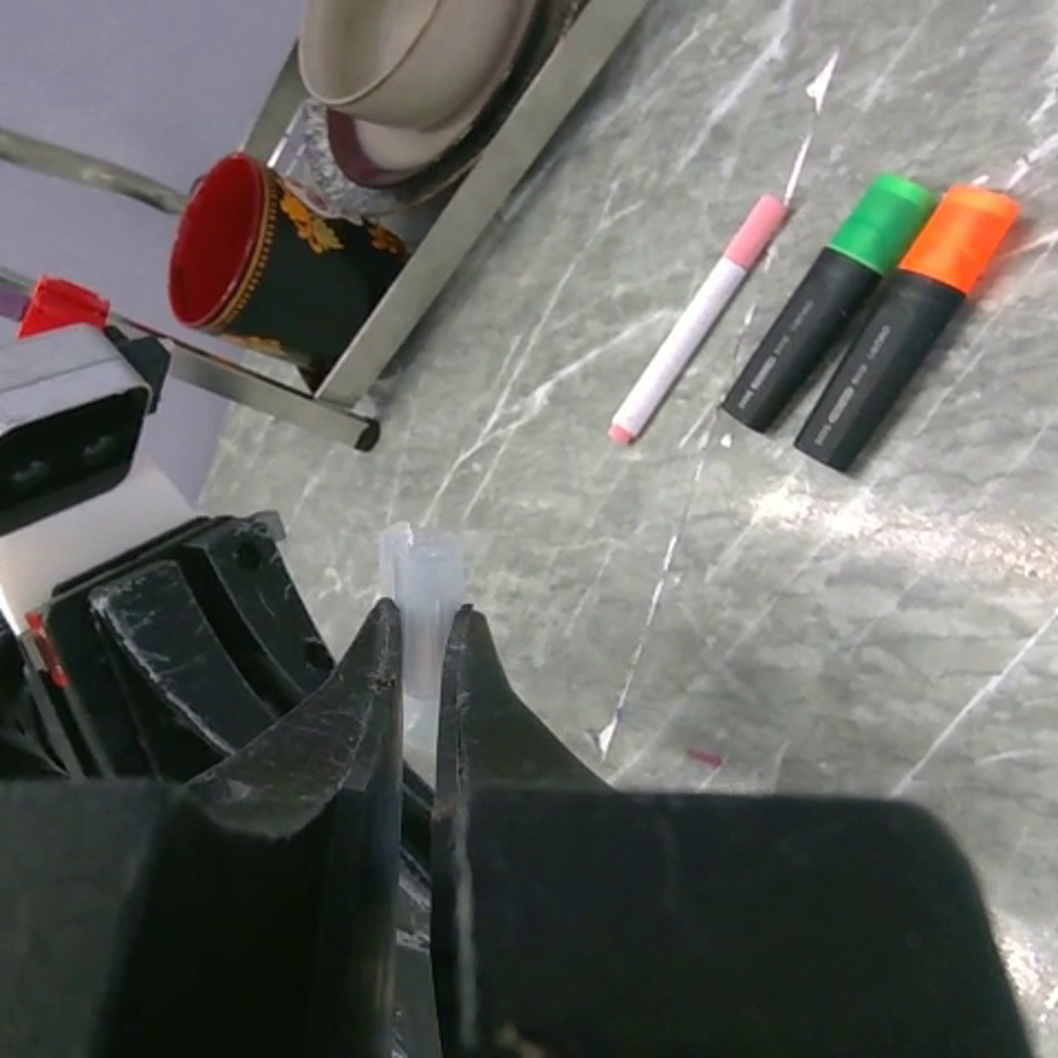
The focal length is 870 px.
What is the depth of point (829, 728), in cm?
30.6
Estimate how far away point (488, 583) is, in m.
0.458
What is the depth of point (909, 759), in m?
0.284
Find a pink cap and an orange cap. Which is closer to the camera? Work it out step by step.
Pink cap: pixel (763, 221), depth ≈ 36.7 cm
Orange cap: pixel (955, 247), depth ≈ 29.5 cm
Compare the depths: 29.5 < 36.7
Closer to the camera: orange cap
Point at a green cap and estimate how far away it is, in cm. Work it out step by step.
Location: (887, 221)
Endpoints: (858, 205), (911, 240)
Apparent size = √((911 - 858)² + (240 - 205)²) = 64 px
True size ≈ 2.4 cm
Distance from the camera = focal length · true size / apparent size = 870 · 2.4 / 64 = 32.6 cm
